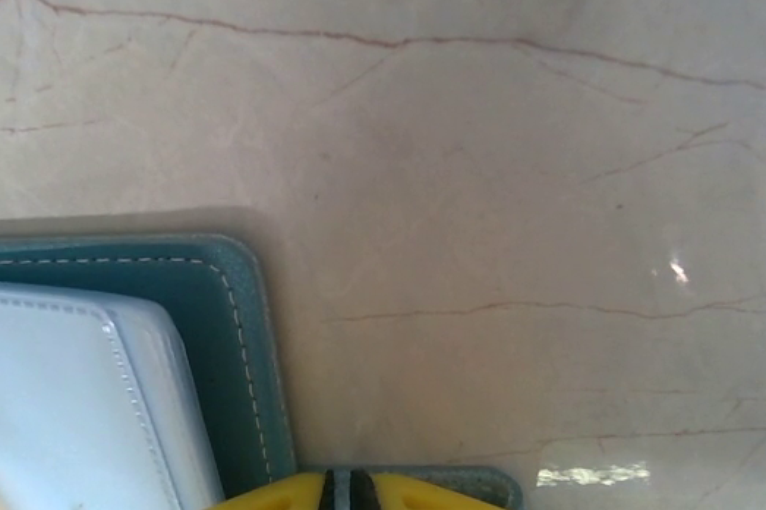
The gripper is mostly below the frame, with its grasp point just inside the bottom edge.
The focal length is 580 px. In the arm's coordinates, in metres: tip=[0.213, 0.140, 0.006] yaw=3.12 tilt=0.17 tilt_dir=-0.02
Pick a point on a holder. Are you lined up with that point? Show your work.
Holder: at (236, 342)
Spot straight below the gripper: (348, 500)
Offset right in the picture ≈ -0.015 m
Offset up in the picture ≈ 0.032 m
Picture right, in the arm's axes = (cos(yaw), sin(yaw)) = (cos(3.12), sin(3.12)) = (-1.000, 0.022)
Picture up, in the arm's axes = (-sin(yaw), cos(yaw)) = (-0.022, -1.000)
Move = offset right × picture right + offset up × picture up = -0.015 × (-1.000, 0.022) + 0.032 × (-0.022, -1.000) = (0.014, -0.032) m
Goal = tip + move = (0.213, 0.140) + (0.014, -0.032) = (0.227, 0.108) m
Distance to move = √(0.014² + (-0.032)²) = 0.035 m
Lined up (within 0.02 m)? 0.035 ≥ 0.02, so no
